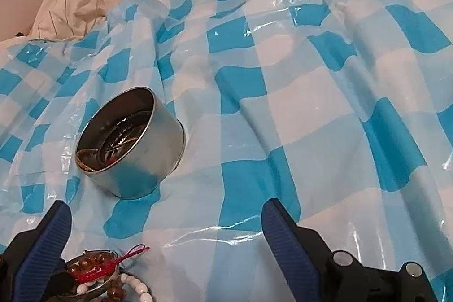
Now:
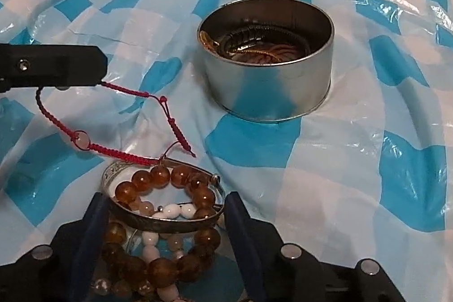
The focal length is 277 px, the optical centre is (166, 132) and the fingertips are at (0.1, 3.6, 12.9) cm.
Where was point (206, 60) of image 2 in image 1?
[85, 174]
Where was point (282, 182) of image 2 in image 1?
[142, 242]
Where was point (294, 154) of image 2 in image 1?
[149, 218]
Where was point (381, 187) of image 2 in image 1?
[220, 214]
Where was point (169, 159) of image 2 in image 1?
[87, 251]
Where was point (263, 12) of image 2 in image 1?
[121, 109]
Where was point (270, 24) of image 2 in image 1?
[130, 113]
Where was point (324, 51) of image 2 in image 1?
[152, 125]
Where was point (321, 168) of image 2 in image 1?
[165, 222]
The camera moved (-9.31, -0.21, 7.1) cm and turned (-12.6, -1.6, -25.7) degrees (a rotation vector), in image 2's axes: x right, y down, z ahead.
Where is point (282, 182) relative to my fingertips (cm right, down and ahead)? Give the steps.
Same point in image 1: (142, 242)
Lens distortion: too large to triangulate
Depth by eye ≈ 12.9 cm
Right of the camera ≈ 5.8 cm
Down from the camera ≈ 2.5 cm
From the fingertips = (right, down, depth) - fingertips = (5.8, 2.5, 12.9) - (0.1, 3.6, 12.9) = (5.7, -1.1, 0.0) cm
Between the fingers? no
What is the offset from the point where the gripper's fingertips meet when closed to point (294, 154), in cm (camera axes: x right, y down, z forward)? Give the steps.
Same point in image 1: (149, 218)
Lens distortion: too large to triangulate
Depth by eye ≈ 13.9 cm
Right of the camera ≈ 7.0 cm
Down from the camera ≈ 1.2 cm
From the fingertips = (right, down, depth) - fingertips = (7.0, 1.2, 13.9) - (0.1, 3.6, 12.9) = (6.9, -2.4, 1.0) cm
Between the fingers? no
